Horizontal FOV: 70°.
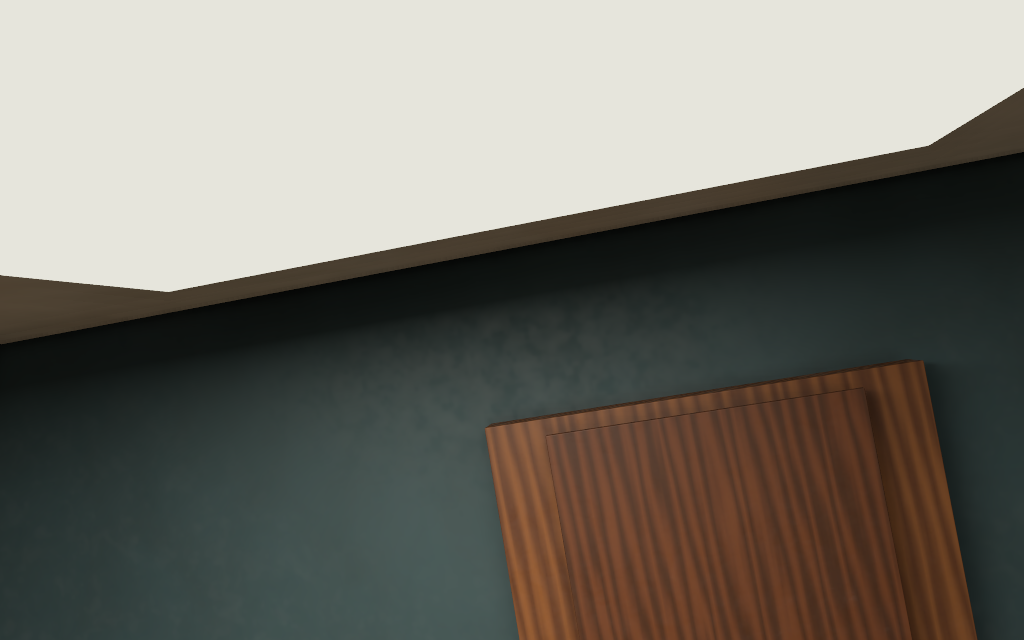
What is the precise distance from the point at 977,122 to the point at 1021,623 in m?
1.035

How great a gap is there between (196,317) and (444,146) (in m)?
1.303

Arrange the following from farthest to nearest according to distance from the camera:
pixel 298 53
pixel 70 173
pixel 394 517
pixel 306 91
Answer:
pixel 394 517 → pixel 70 173 → pixel 306 91 → pixel 298 53

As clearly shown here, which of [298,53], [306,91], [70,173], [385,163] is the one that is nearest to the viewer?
[298,53]

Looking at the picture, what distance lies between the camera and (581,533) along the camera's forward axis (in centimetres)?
145.2

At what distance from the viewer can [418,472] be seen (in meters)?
1.661

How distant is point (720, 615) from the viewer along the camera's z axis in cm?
141.0

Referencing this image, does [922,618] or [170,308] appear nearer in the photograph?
[922,618]

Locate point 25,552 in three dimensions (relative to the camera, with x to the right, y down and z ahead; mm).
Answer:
(-1205, 576, 1798)

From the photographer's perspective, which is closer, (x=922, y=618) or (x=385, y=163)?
(x=385, y=163)

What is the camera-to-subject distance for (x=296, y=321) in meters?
1.711

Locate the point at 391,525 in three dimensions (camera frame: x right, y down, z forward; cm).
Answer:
(-27.7, 47.2, 166.7)

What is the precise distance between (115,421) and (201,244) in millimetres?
1111

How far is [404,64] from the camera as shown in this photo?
46.8cm

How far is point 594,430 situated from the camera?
4.765 ft

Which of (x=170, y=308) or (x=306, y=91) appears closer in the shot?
(x=306, y=91)

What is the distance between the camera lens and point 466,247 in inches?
59.90

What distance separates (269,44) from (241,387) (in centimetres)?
144.5

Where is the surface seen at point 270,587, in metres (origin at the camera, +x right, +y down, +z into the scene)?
(-0.568, 0.629, 1.705)

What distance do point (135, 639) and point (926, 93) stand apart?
194.9 centimetres

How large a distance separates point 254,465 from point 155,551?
1.082 feet

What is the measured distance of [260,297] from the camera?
67.91 inches

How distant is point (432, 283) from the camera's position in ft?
5.467
